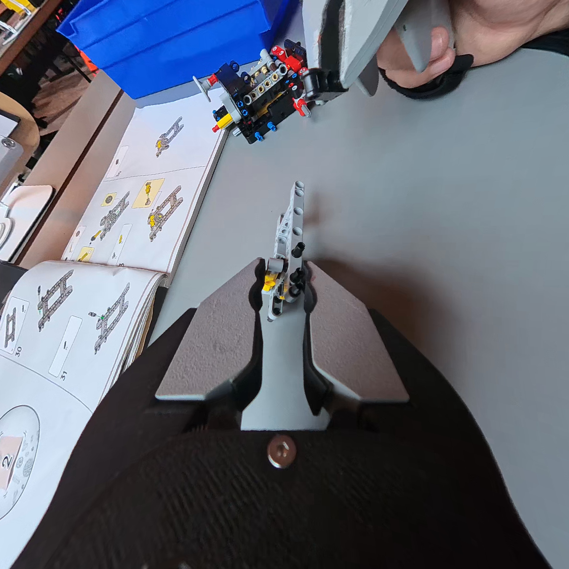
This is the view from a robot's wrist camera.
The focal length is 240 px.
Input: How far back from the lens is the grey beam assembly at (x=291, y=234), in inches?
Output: about 5.6 in
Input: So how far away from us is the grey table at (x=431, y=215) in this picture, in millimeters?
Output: about 157 mm
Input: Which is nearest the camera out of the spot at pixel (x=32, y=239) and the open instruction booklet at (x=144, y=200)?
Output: the open instruction booklet at (x=144, y=200)
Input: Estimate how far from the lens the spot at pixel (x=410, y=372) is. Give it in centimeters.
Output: about 7.0 cm
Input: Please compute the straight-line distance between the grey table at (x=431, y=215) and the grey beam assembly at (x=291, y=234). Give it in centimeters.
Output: about 9.5 cm
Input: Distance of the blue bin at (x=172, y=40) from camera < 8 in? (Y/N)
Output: N
